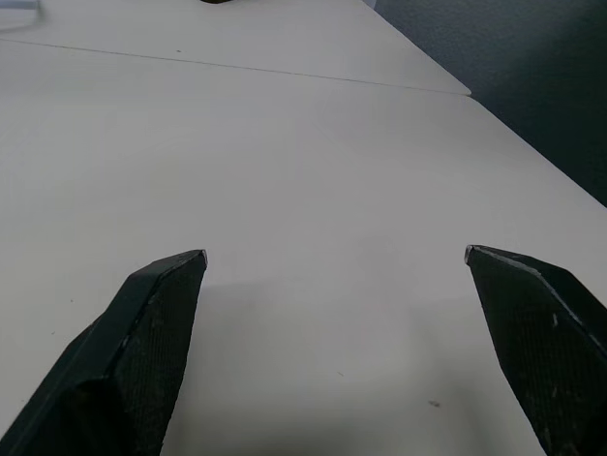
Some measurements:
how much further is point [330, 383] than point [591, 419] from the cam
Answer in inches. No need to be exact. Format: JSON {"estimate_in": 2}
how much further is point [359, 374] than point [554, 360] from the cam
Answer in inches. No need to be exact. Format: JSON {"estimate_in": 2}
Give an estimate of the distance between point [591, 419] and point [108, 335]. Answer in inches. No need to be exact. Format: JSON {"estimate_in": 3}
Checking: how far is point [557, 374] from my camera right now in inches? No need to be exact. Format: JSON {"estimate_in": 3}
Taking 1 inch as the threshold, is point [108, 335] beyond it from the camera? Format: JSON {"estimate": true}
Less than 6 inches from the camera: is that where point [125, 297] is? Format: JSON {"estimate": true}
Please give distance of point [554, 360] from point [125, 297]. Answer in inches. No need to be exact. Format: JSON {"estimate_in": 3}
